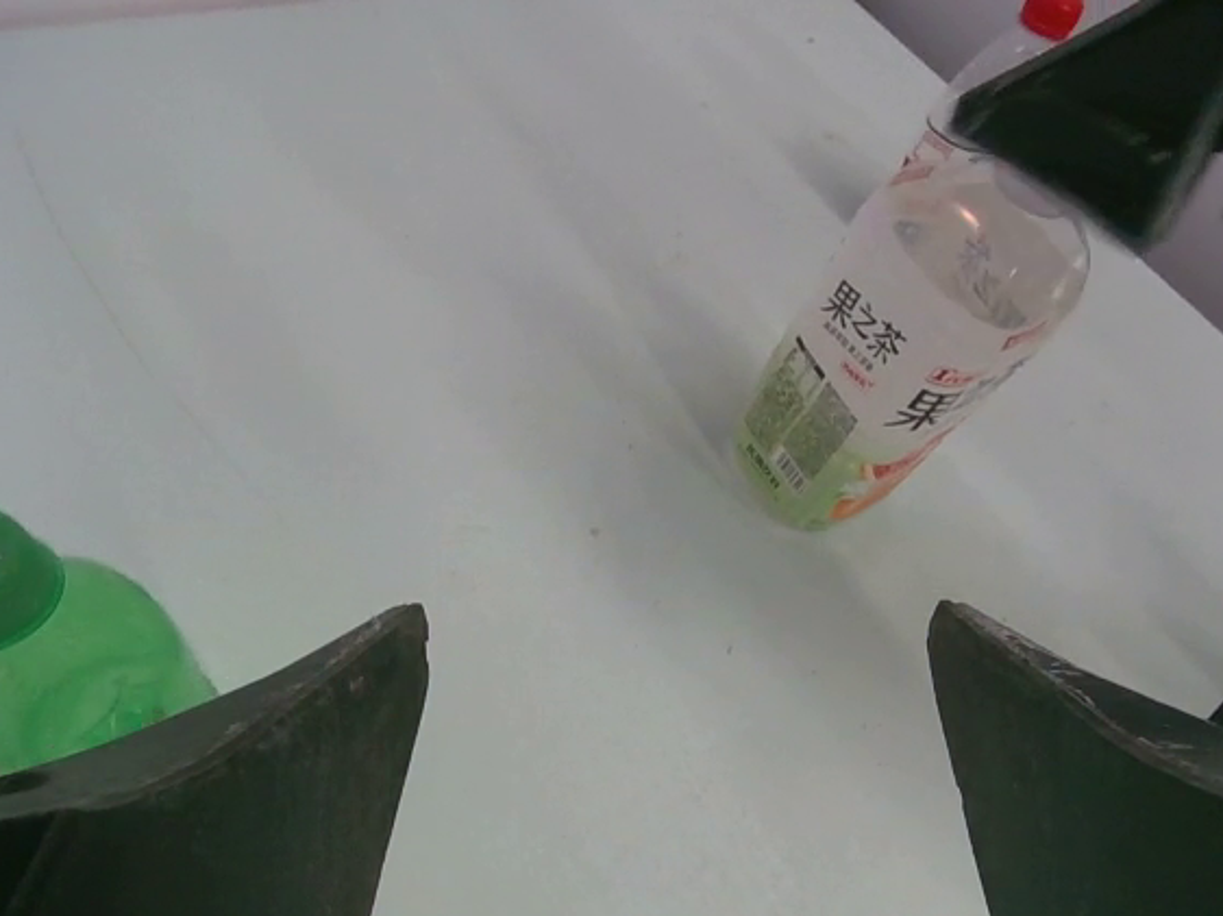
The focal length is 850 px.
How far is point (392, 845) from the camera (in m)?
0.319
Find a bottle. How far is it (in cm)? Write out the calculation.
Position in the image: (958, 266)
Edges: (860, 209), (1041, 340)
Size in the image = sqrt((1041 - 860)^2 + (340 - 209)^2) = 223 px
True size ≈ 8.8 cm
Distance = focal length * true size / size in the image = 850 * 8.8 / 223 = 33.5 cm
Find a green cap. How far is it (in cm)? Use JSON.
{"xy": [20, 564], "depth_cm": 19.2}
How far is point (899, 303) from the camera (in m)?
0.328
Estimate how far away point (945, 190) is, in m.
0.319
